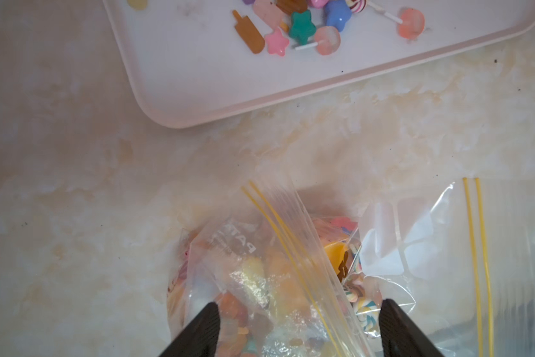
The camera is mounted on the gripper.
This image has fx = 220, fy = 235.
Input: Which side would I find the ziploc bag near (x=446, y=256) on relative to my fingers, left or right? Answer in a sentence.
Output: Compared with the jaws, the ziploc bag near (x=446, y=256) is off to the right.
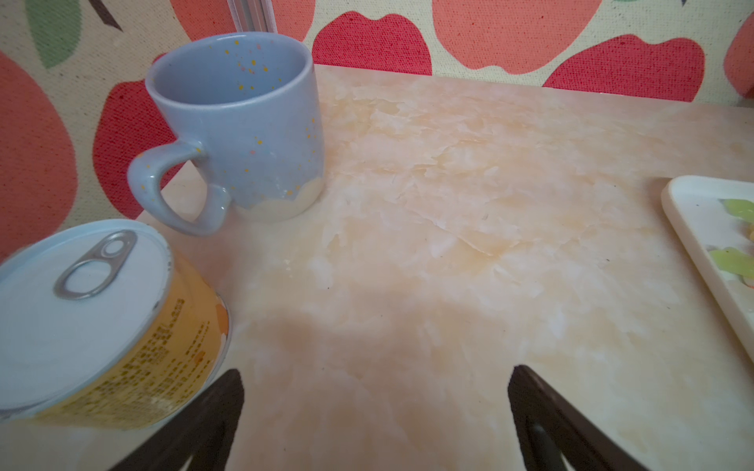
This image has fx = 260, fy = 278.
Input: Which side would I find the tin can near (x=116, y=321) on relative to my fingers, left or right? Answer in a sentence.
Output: Compared with the jaws, the tin can near (x=116, y=321) is off to the left.
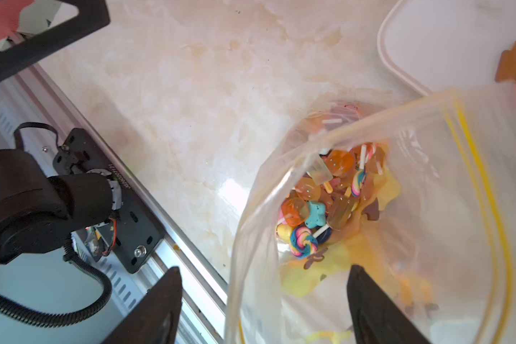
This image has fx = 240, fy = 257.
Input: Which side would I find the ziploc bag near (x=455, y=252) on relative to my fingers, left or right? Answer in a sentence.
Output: Compared with the jaws, the ziploc bag near (x=455, y=252) is off to the right.
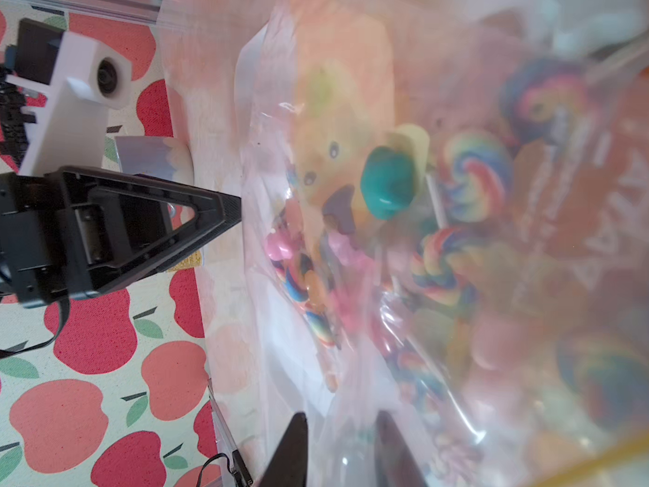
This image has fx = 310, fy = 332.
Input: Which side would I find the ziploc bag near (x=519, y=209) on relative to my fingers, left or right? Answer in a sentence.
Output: Compared with the jaws, the ziploc bag near (x=519, y=209) is off to the right.
